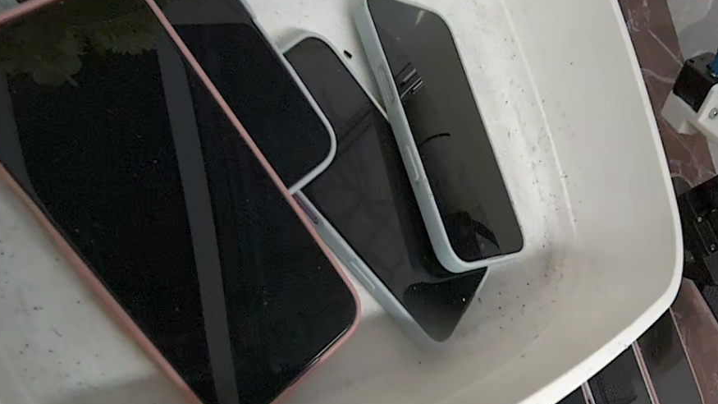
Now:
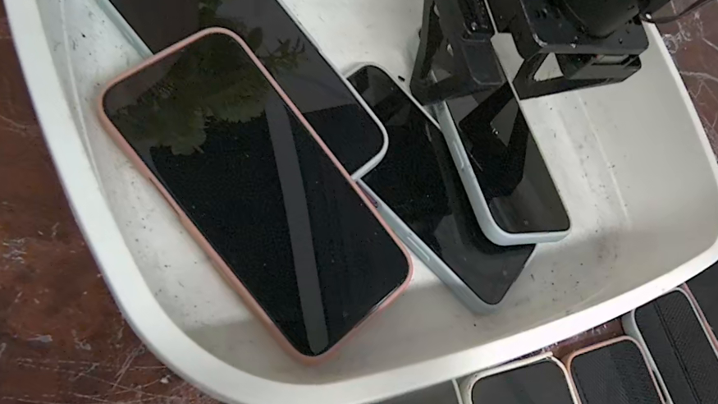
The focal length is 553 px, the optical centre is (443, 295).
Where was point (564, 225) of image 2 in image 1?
[517, 245]
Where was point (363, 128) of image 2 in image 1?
[306, 128]
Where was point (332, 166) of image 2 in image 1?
[263, 174]
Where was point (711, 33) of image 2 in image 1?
[656, 24]
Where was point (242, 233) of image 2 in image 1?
[146, 268]
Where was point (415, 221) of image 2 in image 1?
[360, 243]
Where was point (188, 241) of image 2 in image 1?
[68, 274]
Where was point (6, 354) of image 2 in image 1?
out of view
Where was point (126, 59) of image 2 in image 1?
out of view
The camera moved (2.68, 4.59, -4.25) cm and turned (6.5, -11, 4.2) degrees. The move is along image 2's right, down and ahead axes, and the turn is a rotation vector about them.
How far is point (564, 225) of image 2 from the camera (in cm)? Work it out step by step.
Same point in image 1: (517, 245)
Lens distortion: small
Without the rotation = (517, 245) rotated by (-6.5, 11, -4.2) degrees = (627, 298)
Disparity in y = 298 - 225 = 73 px
Pixels from centre = 298 - 295 = 3 px
Depth = (focal length · move down - pixels from centre · move ahead) / disparity = (553 · 4.59 - 3 · (-4.25)) / 73 = (2538.27 - (-12.75)) / 73 = 2551.02 / 73 = 34.9 cm
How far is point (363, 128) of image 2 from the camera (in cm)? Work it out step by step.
Same point in image 1: (306, 128)
Lens distortion: small, but non-square pixels can throw off triangulation
Depth by eye ≈ 29.1 cm
